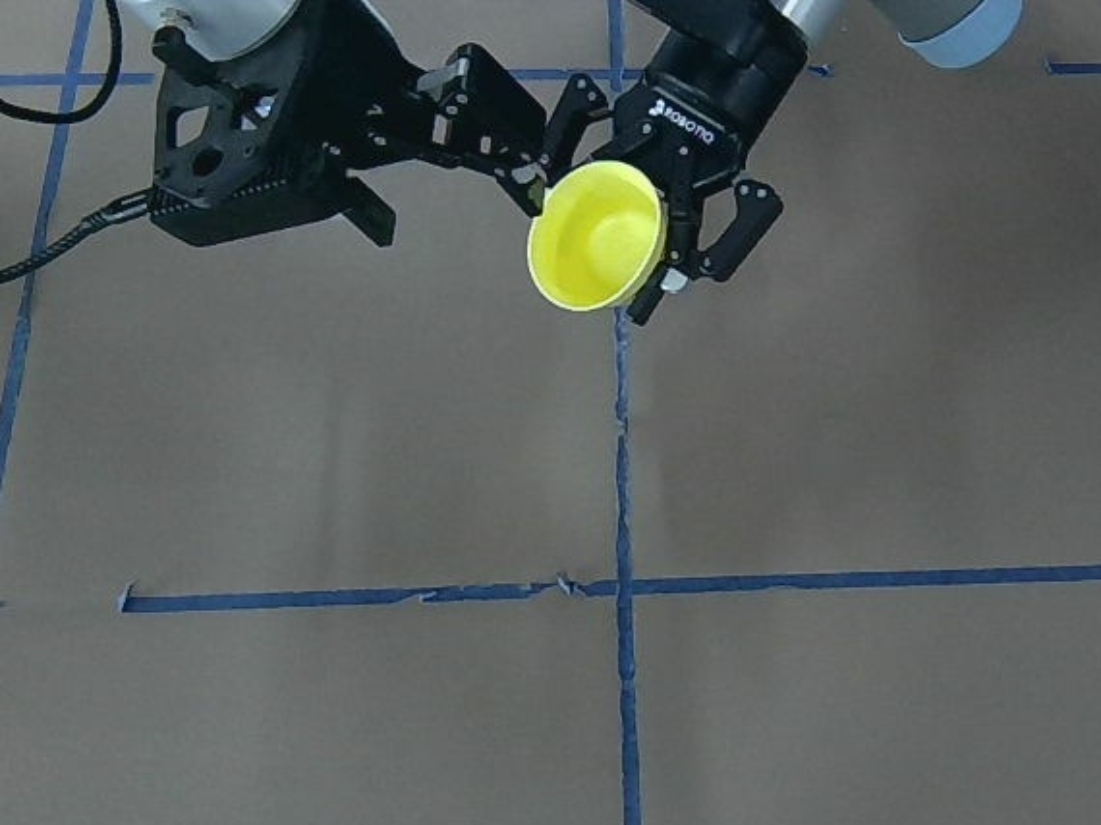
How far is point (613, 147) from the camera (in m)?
0.745
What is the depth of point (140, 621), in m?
0.815
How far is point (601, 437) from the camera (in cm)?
87.7
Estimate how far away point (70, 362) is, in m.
0.879
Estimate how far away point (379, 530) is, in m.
0.843
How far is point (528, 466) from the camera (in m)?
0.869
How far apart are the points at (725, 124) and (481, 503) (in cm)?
29.0
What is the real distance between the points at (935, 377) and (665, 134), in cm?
27.4
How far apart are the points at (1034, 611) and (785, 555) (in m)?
0.162
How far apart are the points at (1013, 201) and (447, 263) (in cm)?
40.7
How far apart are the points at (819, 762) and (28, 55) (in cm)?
76.0
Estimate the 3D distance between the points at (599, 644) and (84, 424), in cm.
36.7
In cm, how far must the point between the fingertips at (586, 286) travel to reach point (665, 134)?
9.7
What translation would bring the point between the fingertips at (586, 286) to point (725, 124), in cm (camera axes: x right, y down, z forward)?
7.9, -8.7, -2.5
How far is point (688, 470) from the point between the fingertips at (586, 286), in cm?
16.4
